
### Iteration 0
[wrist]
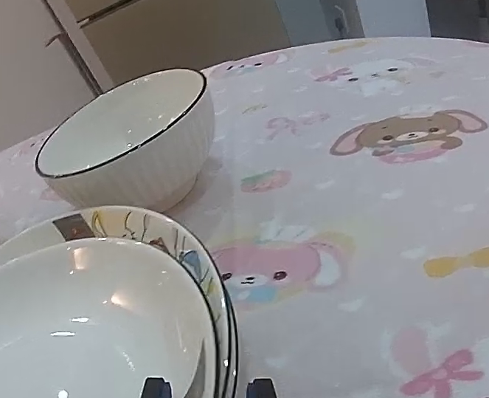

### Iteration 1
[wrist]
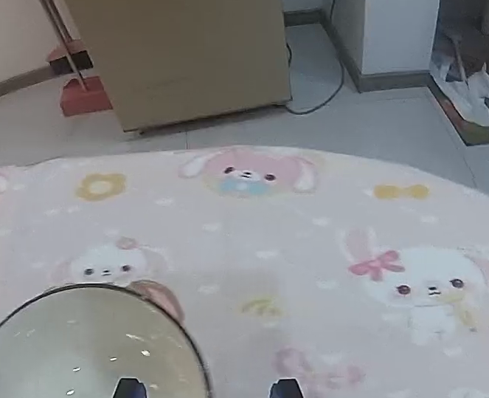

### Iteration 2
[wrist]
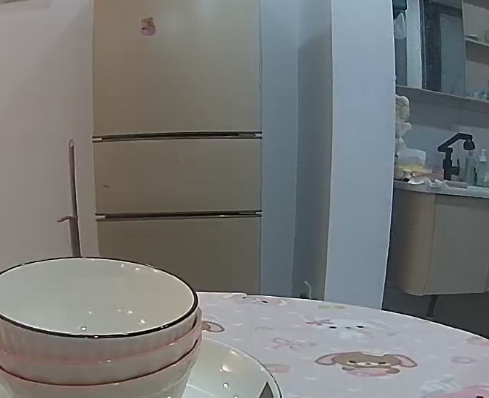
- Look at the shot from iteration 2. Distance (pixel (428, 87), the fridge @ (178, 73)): 1.155 metres
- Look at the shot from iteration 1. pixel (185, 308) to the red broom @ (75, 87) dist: 1.351 metres
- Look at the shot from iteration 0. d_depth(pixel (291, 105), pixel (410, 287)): 0.145 metres
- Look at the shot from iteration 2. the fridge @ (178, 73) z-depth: 1.271 metres
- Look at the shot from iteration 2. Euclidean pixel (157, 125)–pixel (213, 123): 0.160 metres
